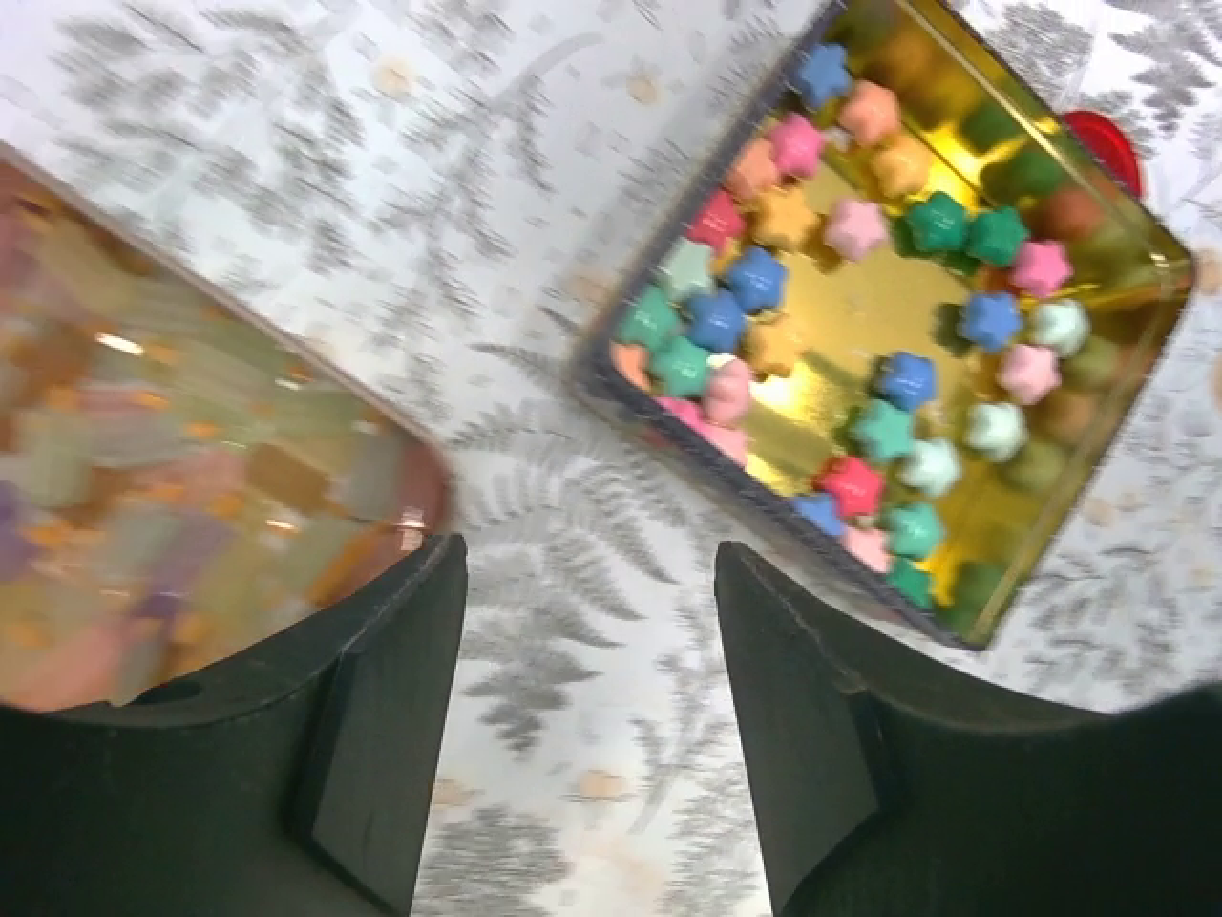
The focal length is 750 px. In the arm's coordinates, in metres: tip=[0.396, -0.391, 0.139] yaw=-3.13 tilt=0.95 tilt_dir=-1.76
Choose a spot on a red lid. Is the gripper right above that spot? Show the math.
Red lid: at (1114, 138)
Going straight down, the gripper lands at: (503, 532)
Offset right in the image ≈ 0.254 m
Offset up in the image ≈ 0.166 m
Image right, in the arm's axes = (cos(yaw), sin(yaw)) = (cos(-3.13), sin(-3.13)) = (-1.000, -0.012)
Image up, in the arm's axes = (-sin(yaw), cos(yaw)) = (0.012, -1.000)
Move = offset right × image right + offset up × image up = 0.254 × (-1.000, -0.012) + 0.166 × (0.012, -1.000) = (-0.252, -0.169) m
Goal = tip + move = (0.396, -0.391) + (-0.252, -0.169) = (0.144, -0.560) m
Distance to move = √((-0.252)² + (-0.169)²) = 0.303 m
Lined up (within 0.02 m)? 0.303 ≥ 0.02, so no
